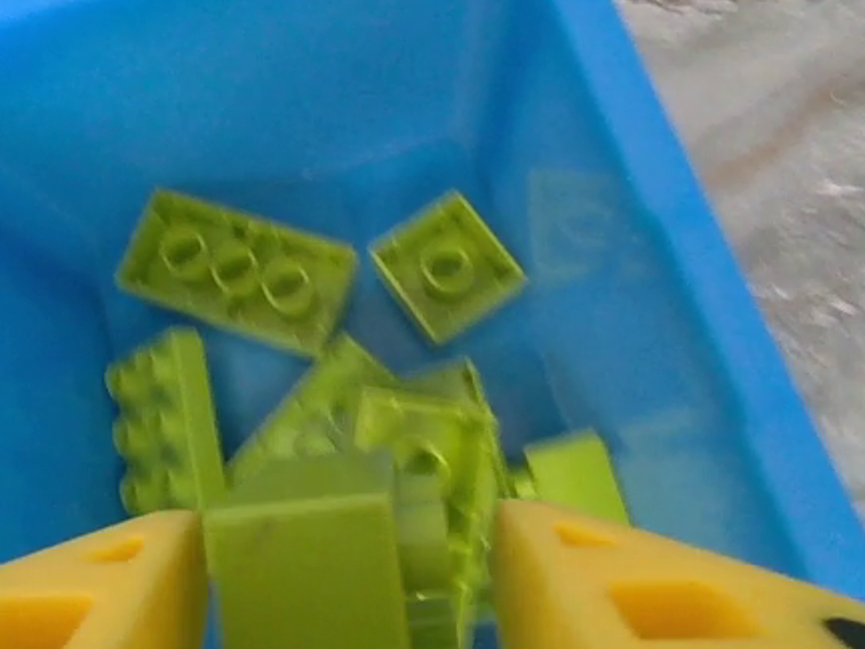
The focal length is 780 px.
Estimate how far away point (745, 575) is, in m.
0.070
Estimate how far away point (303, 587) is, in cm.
8.1
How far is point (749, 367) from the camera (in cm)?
12.3
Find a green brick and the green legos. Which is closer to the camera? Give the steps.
Green brick: pixel (307, 605), depth ≈ 8.1 cm
Green legos: pixel (235, 269), depth ≈ 23.0 cm
Comparison: 8.1 < 23.0
Closer: green brick
